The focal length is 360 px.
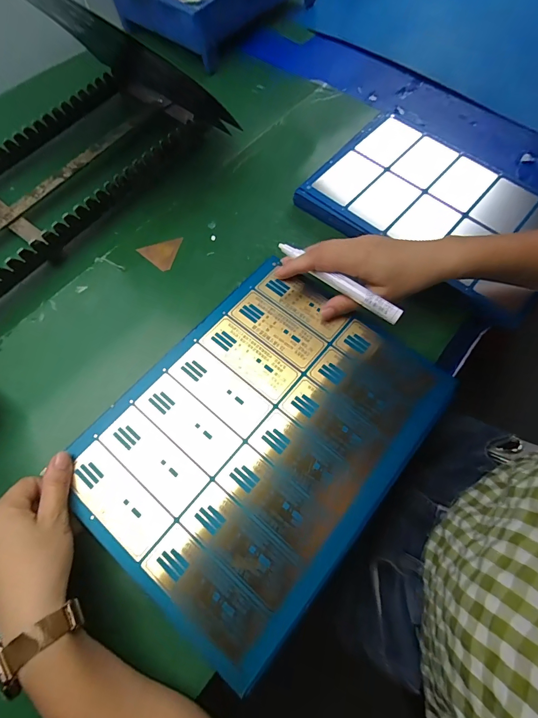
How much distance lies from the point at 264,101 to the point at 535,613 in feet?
2.140

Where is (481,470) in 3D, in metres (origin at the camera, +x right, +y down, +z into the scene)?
(0.238, 0.125, 0.403)

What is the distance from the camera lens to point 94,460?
0.310 m

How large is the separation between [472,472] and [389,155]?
436 millimetres

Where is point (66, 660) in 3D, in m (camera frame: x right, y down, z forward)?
(-0.123, 0.183, 0.219)

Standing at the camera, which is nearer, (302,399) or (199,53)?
(302,399)

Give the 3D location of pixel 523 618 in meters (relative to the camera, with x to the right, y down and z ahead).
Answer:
(0.141, 0.143, 0.198)

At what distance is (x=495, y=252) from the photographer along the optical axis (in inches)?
12.39

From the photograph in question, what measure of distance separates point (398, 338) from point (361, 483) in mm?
150

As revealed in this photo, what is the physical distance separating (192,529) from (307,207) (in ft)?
1.238

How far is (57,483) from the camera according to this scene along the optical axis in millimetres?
287

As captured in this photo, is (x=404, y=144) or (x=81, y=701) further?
(x=404, y=144)

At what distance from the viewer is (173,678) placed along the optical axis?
266mm

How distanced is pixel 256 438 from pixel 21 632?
0.643 feet

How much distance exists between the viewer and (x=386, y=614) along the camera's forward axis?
37.9 centimetres

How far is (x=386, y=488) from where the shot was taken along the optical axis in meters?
0.304

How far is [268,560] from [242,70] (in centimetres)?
66.2

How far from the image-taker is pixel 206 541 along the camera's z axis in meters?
0.286

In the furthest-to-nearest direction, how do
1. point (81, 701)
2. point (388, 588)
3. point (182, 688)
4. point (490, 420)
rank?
point (490, 420) > point (388, 588) > point (182, 688) > point (81, 701)

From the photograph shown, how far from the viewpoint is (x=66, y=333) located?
39.7 cm

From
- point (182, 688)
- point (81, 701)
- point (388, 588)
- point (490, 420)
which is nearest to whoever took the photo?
point (81, 701)

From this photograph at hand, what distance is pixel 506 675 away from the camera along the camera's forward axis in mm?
186

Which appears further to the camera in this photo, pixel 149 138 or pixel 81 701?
pixel 149 138
